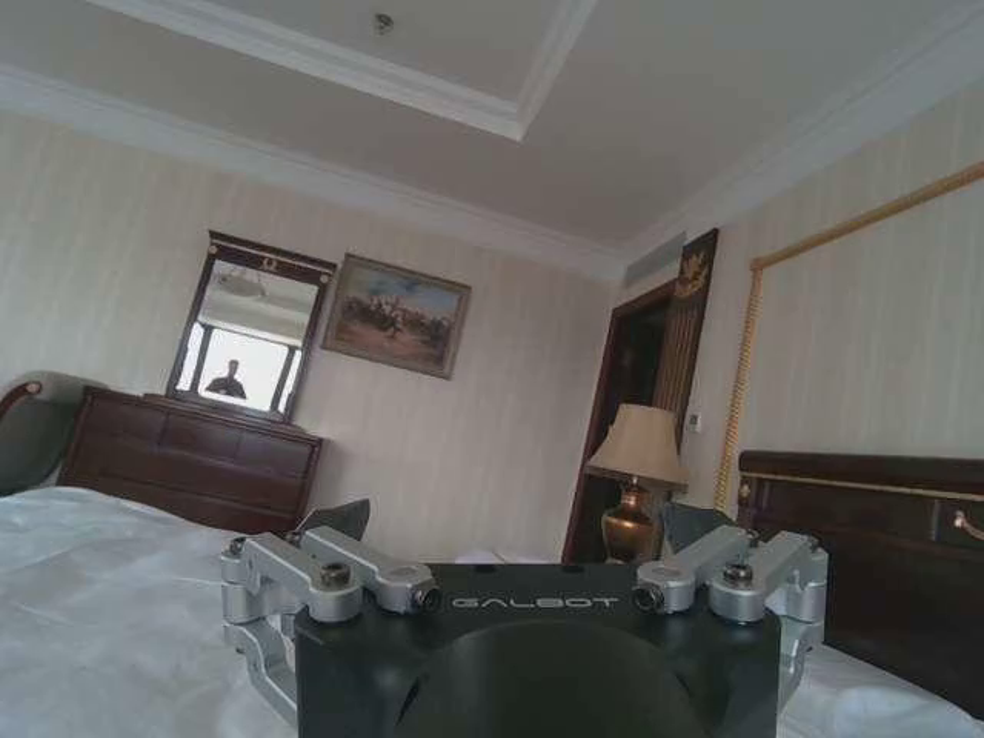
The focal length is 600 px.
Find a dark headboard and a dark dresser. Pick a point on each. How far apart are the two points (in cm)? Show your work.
Dark headboard: pixel (907, 569), depth: about 145.1 cm
Dark dresser: pixel (220, 469), depth: about 297.4 cm
Offset across the image: about 233.9 cm
Depth offset = 297.4 - 145.1 = 152.3 cm
Total distance = sqrt(offset across the image^2 + depth offset^2) = sqrt(233.9^2 + 152.3^2) = 279.1 cm
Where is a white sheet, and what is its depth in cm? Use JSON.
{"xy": [114, 652], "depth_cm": 73.7}
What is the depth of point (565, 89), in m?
2.500
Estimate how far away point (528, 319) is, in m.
3.882
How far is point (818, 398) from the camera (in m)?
1.941
